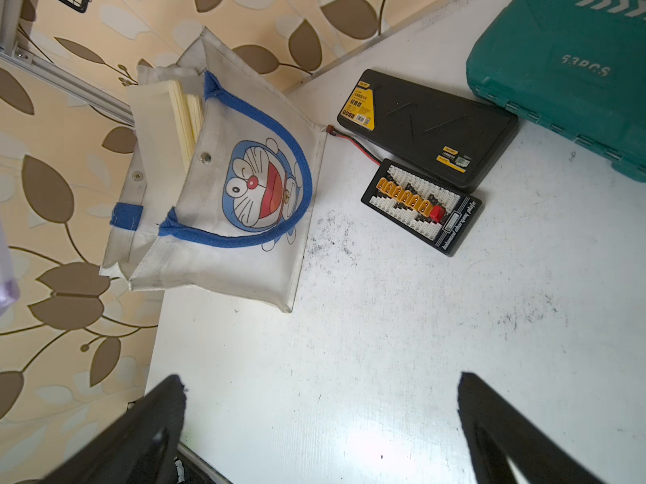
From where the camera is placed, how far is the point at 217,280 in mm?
364

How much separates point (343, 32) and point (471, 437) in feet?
1.82

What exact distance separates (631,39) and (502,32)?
0.10 m

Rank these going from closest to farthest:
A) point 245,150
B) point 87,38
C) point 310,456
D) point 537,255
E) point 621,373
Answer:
point 621,373 → point 537,255 → point 245,150 → point 310,456 → point 87,38

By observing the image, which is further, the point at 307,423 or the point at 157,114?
the point at 307,423

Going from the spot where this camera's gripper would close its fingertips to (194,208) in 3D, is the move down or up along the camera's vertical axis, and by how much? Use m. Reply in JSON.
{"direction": "up", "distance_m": 0.084}

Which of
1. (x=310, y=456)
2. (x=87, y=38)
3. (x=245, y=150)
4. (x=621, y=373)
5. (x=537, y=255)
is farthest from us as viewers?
(x=87, y=38)

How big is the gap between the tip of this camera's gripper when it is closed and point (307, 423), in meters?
0.35

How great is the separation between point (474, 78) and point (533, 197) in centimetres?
13.4

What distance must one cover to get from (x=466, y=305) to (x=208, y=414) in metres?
0.52

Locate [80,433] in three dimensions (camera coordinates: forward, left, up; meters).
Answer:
(0.674, 0.614, -0.450)

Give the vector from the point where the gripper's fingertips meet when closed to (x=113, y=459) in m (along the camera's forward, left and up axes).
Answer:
(-0.032, 0.048, 0.000)

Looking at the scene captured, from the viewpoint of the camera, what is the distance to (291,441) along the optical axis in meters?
0.40

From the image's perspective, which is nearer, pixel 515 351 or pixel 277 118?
pixel 515 351

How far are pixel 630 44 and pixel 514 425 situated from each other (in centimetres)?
31.5

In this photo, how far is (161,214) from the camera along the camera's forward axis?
0.43m

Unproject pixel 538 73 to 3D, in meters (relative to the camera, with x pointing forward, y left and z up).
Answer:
(0.257, -0.201, 0.148)

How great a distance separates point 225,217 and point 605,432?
1.312ft

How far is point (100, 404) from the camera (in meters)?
0.71

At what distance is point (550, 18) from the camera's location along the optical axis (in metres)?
0.26

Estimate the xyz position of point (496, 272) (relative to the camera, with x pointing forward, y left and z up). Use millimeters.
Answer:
(292, -182, -30)

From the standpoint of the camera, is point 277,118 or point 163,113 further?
point 277,118

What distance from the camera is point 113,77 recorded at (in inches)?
25.44

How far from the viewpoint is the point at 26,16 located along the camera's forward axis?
0.51m

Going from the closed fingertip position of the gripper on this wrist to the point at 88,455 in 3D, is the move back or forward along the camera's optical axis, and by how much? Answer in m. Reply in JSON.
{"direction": "back", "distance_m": 0.034}

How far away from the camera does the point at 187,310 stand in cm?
66.8

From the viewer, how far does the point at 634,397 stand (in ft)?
0.73
